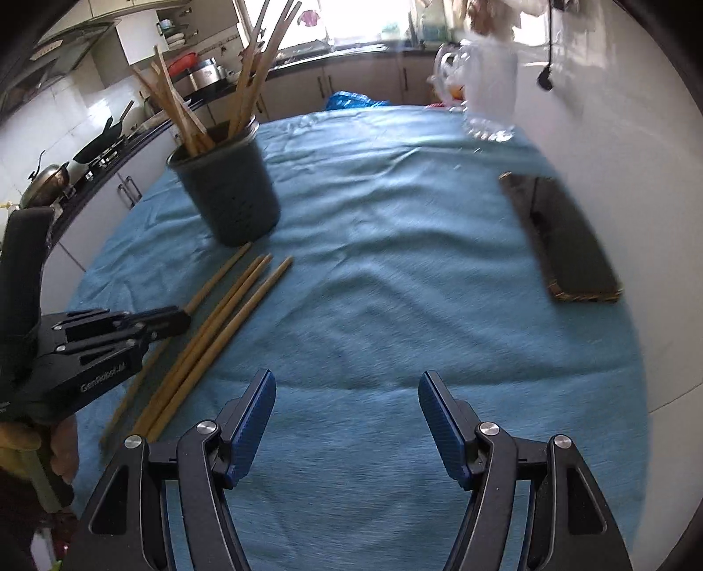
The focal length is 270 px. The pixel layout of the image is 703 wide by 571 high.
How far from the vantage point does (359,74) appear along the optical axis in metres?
0.945

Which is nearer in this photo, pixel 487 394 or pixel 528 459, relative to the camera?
pixel 528 459

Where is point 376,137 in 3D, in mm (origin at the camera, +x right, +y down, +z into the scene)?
(41, -228, 320)

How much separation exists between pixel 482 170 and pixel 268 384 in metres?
0.293

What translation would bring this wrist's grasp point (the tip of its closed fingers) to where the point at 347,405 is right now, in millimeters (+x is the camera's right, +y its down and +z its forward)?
(0, 19, 12)

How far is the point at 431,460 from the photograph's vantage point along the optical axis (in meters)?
0.115

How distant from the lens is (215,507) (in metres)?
0.044

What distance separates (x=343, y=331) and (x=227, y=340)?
0.082 meters

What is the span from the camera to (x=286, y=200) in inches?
10.27

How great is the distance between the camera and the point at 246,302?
19.4 centimetres

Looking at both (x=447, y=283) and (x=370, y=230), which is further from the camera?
(x=370, y=230)

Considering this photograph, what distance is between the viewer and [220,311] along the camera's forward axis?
189mm

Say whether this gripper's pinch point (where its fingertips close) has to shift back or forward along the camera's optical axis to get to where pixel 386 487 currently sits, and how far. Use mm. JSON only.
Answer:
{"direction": "back", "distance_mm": 18}

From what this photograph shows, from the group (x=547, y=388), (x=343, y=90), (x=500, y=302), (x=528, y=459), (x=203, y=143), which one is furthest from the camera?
(x=343, y=90)

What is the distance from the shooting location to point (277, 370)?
0.522 ft

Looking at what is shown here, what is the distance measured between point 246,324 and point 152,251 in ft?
0.674

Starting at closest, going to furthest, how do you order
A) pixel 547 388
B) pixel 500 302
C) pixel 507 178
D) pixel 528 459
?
pixel 528 459 < pixel 547 388 < pixel 500 302 < pixel 507 178

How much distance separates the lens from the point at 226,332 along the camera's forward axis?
0.176 meters

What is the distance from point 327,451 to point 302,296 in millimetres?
105

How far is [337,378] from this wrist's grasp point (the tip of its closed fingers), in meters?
0.024

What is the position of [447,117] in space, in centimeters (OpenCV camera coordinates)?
(16.9, -31.1, 34.9)

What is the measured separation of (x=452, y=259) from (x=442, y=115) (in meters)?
0.344

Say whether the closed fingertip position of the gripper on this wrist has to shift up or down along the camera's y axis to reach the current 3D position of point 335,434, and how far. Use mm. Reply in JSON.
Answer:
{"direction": "down", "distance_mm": 33}

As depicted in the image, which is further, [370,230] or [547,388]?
[370,230]

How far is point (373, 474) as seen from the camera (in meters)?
0.117

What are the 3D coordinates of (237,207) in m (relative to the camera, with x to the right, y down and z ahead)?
(-0.090, -0.079, 0.201)

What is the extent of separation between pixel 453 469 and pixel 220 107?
176.2 centimetres
